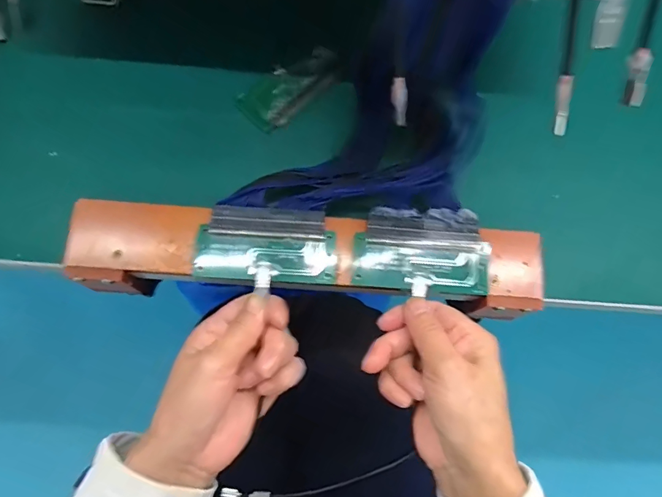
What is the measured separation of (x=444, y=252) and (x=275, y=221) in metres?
0.12

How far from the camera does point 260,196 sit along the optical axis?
1.042 feet

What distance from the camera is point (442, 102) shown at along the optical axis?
310 mm

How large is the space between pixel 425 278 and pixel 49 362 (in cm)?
150.5

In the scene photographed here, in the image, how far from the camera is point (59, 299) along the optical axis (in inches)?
52.13

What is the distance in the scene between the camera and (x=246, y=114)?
0.35 metres

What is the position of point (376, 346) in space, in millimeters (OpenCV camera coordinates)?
(30, 66, 288)

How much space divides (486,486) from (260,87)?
319 millimetres

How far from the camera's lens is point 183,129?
35.4 centimetres

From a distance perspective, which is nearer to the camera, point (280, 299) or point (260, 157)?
point (280, 299)

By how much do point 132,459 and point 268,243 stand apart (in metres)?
0.16

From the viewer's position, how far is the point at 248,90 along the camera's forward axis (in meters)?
0.35

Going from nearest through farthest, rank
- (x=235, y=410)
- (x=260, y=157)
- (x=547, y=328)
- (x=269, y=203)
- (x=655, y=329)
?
(x=235, y=410) → (x=269, y=203) → (x=260, y=157) → (x=655, y=329) → (x=547, y=328)

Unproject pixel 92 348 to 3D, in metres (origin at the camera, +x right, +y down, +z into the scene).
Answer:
(-0.807, 0.336, 1.445)

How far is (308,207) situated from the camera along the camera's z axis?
0.32 meters

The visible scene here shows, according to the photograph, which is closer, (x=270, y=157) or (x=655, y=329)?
(x=270, y=157)

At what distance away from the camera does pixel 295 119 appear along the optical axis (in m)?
0.35

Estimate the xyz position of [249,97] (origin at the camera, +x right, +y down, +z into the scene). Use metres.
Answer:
(-0.065, -0.119, 0.352)

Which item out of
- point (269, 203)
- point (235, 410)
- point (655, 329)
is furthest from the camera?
point (655, 329)

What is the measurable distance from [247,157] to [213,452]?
0.22 metres

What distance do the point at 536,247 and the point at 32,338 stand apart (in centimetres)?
150.9

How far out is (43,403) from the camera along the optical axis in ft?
4.76

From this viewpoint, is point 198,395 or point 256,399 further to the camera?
point 256,399
